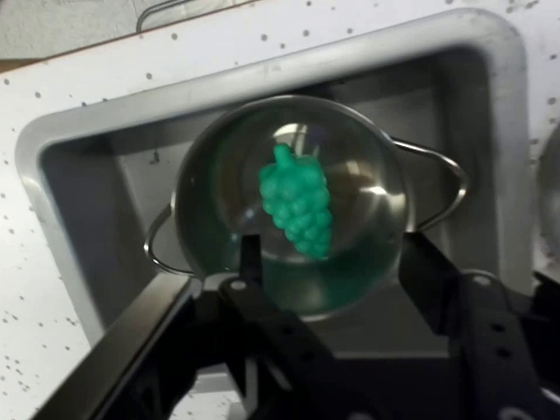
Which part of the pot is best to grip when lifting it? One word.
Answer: Handles
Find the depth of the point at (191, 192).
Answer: Somewhere near 9.8 inches.
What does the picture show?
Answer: A robot gripper is over a shiny metal pot that sits in a grey sink and holds a green toy bunch of grapes.
